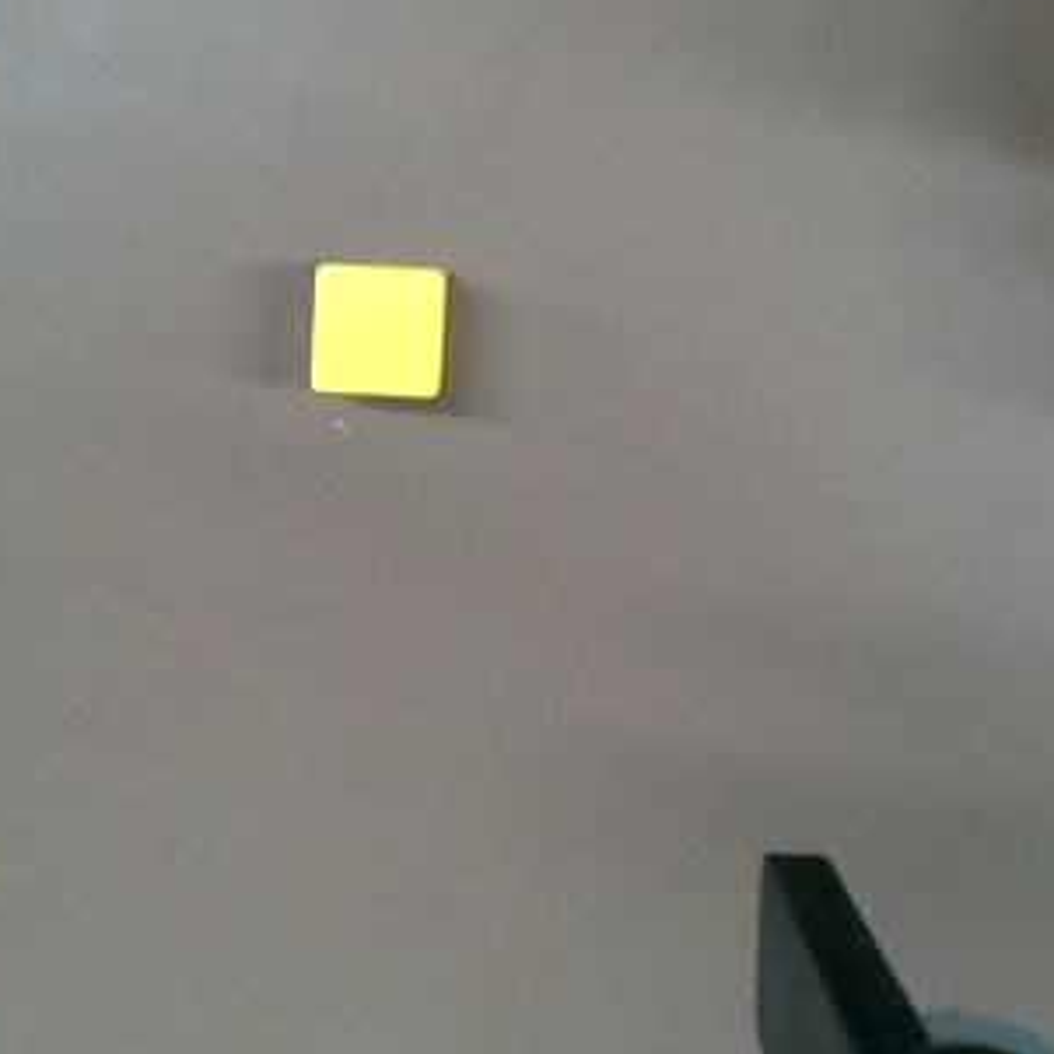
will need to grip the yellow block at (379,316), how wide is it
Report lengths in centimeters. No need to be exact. I'd estimate 5 cm.
